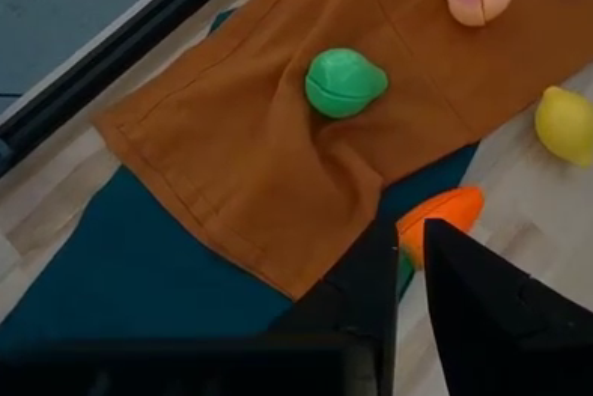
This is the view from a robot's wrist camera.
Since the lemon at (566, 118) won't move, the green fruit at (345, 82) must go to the right in the image to meet it.
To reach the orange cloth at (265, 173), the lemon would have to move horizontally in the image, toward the left.
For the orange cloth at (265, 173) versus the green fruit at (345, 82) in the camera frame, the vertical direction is down.
